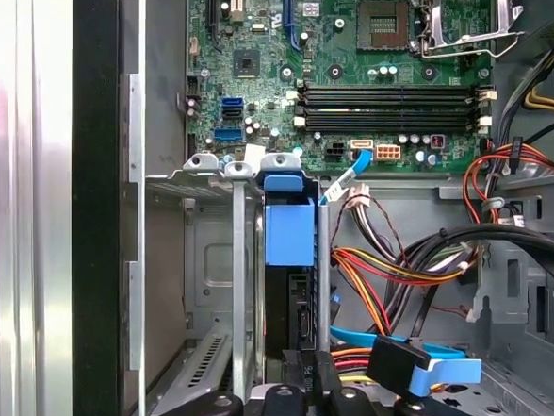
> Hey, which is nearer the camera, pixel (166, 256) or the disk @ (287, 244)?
the disk @ (287, 244)
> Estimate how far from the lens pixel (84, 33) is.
~14.7 centimetres
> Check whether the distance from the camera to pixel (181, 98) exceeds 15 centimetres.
yes
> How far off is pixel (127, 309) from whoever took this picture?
~14.9 centimetres
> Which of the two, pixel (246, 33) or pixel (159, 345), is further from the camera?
pixel (246, 33)
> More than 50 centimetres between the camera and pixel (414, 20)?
no
